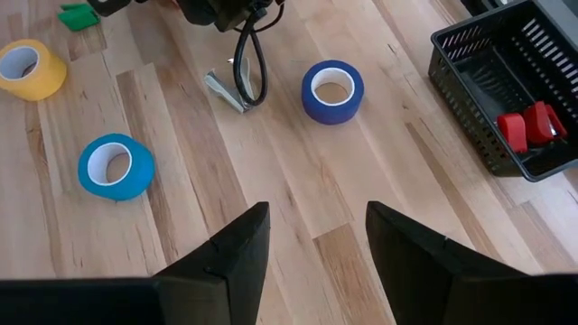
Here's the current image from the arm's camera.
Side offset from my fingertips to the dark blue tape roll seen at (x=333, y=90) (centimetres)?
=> Right by 3 centimetres
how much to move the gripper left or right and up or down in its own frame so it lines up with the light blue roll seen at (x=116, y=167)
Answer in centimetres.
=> Left by 20 centimetres / down by 5 centimetres
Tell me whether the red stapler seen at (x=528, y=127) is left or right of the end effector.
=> Right
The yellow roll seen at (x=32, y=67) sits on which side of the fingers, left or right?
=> Left
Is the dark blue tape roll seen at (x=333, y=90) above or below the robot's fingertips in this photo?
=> Above
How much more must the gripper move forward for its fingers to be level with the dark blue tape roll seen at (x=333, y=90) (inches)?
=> 9 inches
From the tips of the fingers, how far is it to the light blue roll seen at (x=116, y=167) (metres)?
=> 0.27 metres
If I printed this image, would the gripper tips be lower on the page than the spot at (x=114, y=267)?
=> No
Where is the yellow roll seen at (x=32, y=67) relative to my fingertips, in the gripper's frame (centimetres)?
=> Left by 31 centimetres / up by 4 centimetres / forward by 25 centimetres
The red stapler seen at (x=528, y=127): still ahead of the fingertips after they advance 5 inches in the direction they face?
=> Yes
